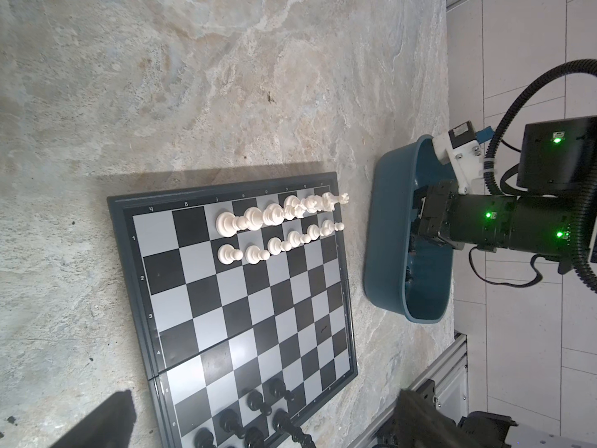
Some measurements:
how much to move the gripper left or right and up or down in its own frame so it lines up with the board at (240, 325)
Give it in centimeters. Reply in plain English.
To line the gripper up with the board at (240, 325) in its own frame, it should move 1.9 centimeters left and 8.8 centimeters down.

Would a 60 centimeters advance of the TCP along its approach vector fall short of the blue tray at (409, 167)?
no

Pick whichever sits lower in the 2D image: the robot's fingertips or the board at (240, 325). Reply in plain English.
The robot's fingertips are lower in the 2D image.

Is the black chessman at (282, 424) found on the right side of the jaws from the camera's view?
yes

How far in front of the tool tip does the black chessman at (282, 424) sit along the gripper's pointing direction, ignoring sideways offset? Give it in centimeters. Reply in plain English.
The fingertips would draw level with the black chessman at (282, 424) after a forward move of 11.3 centimeters.

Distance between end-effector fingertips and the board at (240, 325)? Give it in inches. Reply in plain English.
The straight-line distance between the gripper tips and the board at (240, 325) is 6.4 inches.

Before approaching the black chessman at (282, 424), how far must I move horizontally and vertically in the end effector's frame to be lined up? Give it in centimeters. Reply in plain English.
In the tool frame, pointing the fingers straight at the black chessman at (282, 424) calls for a shift of 2.0 centimeters right and 18.6 centimeters down.

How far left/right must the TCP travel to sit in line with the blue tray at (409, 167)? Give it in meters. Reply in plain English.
Taken left-right from the claw, the blue tray at (409, 167) is located 0.198 meters right.

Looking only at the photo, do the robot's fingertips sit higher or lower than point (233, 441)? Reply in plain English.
In the photo, the robot's fingertips appear higher than point (233, 441).

